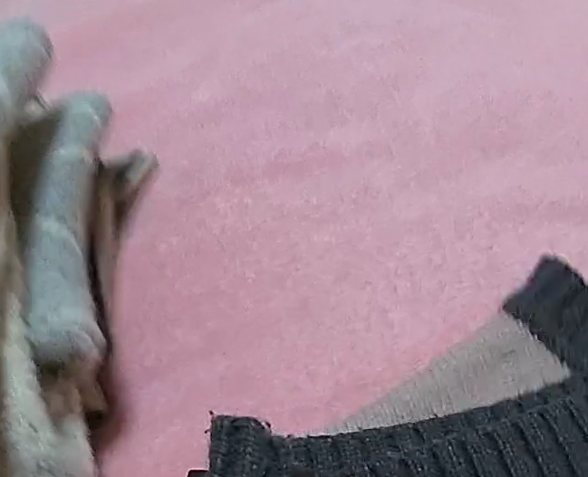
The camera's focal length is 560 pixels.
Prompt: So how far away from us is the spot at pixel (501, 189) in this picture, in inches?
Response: 9.0

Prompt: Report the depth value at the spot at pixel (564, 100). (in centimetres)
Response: 27.6

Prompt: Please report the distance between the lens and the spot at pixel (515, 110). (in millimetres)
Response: 272

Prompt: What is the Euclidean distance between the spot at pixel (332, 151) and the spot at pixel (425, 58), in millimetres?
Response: 110

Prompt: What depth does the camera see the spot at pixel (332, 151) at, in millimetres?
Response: 268

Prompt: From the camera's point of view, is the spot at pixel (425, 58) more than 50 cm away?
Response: no

